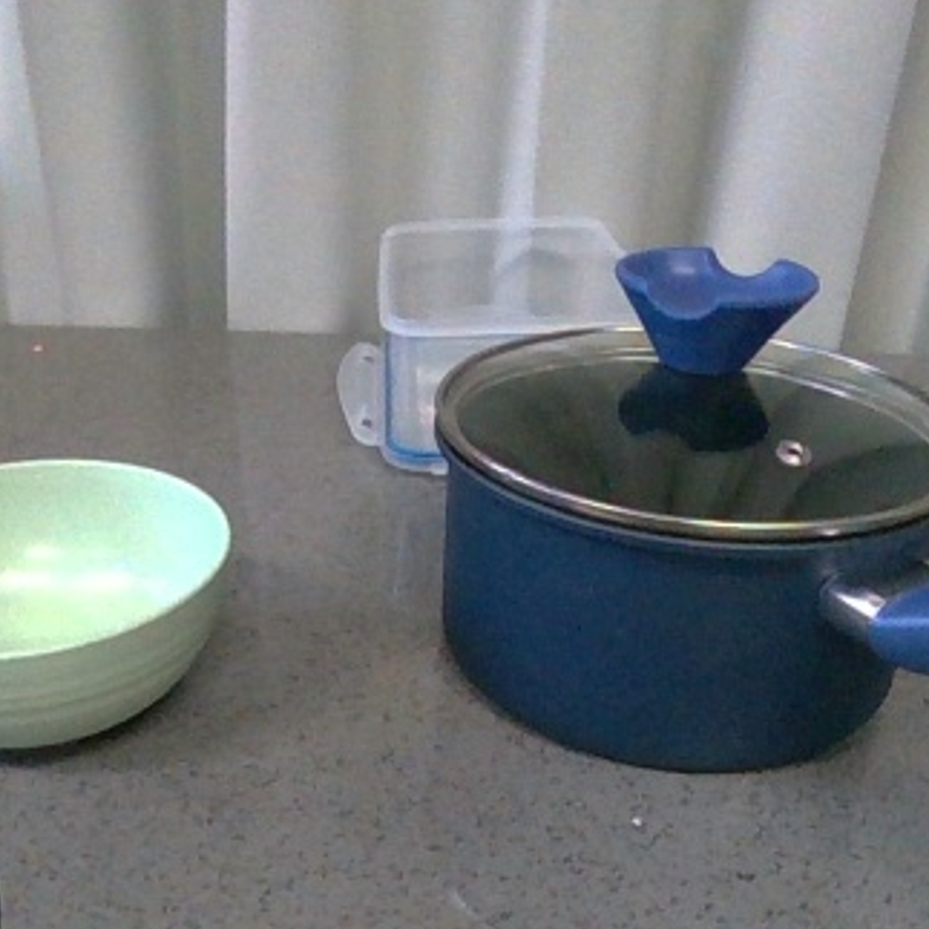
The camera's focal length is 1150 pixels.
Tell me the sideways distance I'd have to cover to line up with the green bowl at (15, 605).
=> Left by 13.2 cm
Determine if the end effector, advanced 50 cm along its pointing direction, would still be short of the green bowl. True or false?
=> False
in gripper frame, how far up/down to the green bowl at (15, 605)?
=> Down by 13.5 cm
